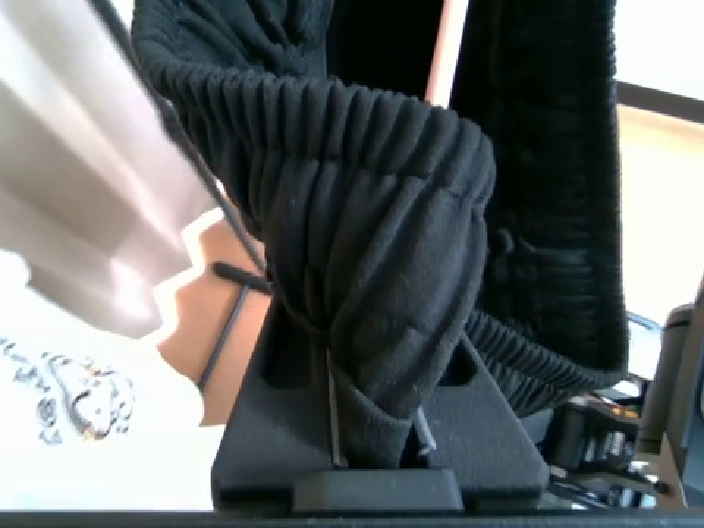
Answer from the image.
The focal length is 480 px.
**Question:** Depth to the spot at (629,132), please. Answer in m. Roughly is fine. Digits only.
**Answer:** 1.6

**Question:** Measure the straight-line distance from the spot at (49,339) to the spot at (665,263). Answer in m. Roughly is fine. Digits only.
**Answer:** 1.5

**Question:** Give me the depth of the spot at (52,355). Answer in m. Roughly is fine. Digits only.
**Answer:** 0.6

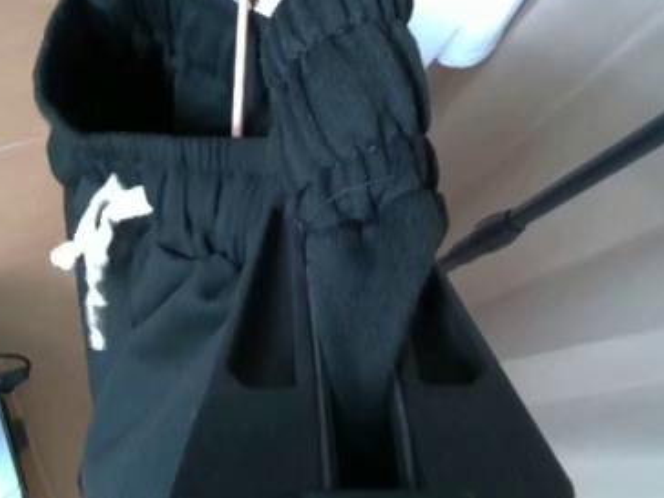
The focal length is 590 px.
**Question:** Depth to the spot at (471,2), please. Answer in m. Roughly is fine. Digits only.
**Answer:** 0.8

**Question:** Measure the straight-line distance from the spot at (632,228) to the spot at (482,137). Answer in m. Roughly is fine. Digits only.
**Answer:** 0.3

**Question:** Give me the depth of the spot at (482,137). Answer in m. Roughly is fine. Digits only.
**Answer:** 1.0

